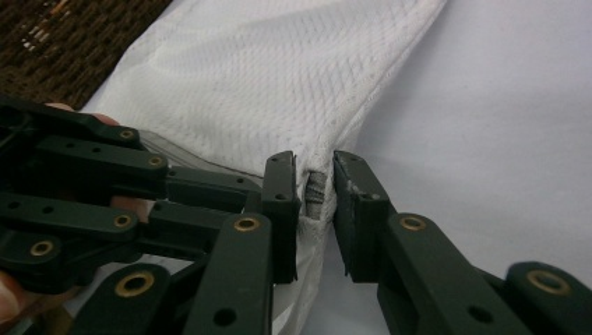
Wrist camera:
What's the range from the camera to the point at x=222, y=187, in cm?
10.0 cm
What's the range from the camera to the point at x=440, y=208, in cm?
10.8 cm
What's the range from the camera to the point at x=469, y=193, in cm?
10.6 cm
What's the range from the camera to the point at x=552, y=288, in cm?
5.2 cm
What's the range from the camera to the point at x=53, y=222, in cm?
9.3 cm
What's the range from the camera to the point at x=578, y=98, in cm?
10.4 cm
